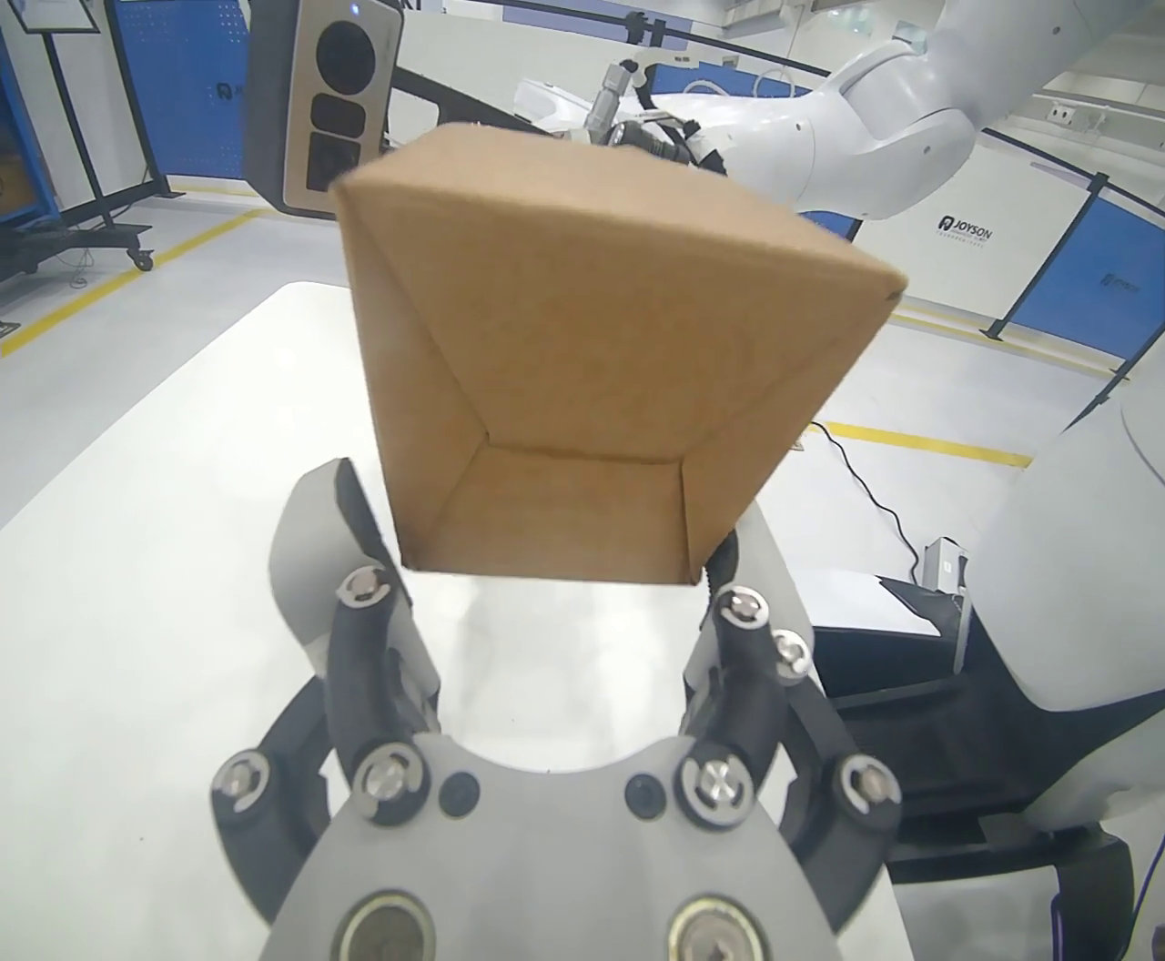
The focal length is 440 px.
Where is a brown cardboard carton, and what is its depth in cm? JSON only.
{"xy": [601, 341], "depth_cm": 6.5}
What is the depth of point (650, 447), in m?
0.082
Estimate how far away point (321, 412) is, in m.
0.418
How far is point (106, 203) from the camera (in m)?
2.122
